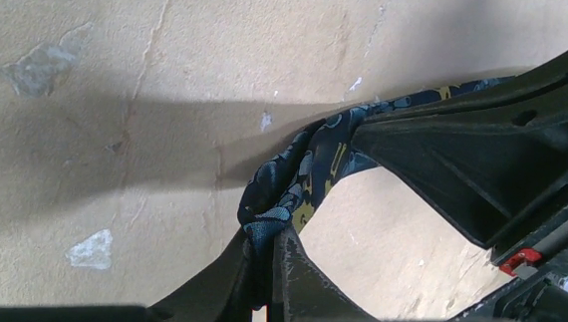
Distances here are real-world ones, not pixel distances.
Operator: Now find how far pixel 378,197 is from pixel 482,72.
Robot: Approximately 11.1cm
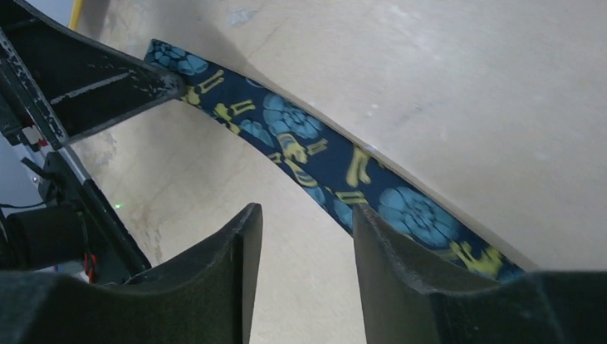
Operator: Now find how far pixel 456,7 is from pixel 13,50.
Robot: Approximately 22.0cm
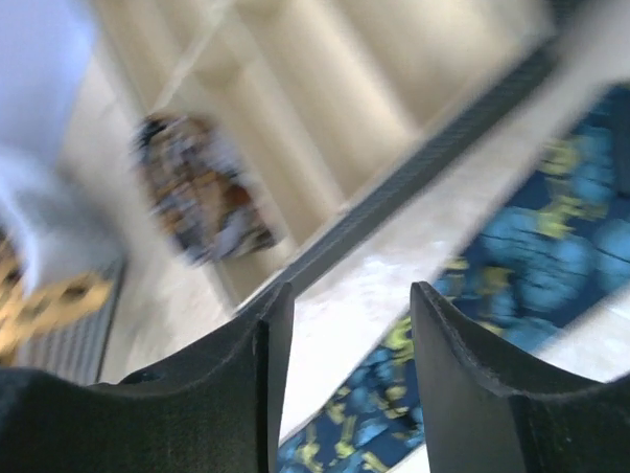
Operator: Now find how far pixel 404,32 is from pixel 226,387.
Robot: Approximately 24.1cm
